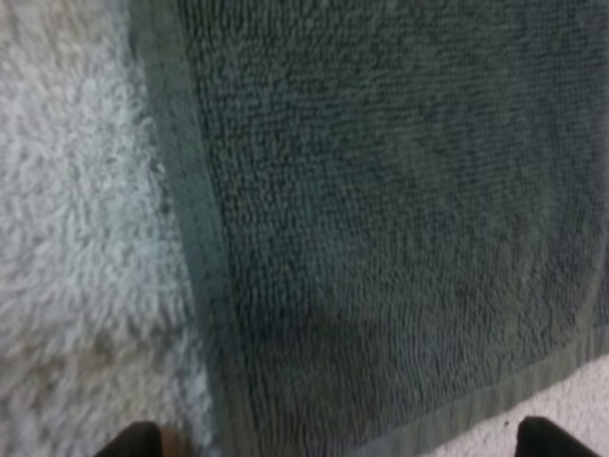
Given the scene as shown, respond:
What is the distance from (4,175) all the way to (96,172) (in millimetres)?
14

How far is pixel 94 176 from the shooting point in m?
0.101

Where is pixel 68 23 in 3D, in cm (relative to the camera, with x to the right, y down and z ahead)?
(-4.0, -3.5, 9.4)

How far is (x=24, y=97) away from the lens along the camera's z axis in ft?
0.303

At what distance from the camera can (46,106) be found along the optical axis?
0.095 meters

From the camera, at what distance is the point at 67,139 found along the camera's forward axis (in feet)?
0.319

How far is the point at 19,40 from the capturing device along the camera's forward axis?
9.0 centimetres

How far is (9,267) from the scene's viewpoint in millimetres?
96

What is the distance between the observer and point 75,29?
95 millimetres

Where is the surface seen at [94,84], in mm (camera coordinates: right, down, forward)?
(-38, -26, 98)

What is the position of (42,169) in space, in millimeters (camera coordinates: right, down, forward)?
(-46, -11, 97)

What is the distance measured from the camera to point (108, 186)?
0.103 metres

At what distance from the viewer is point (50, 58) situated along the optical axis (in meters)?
0.094
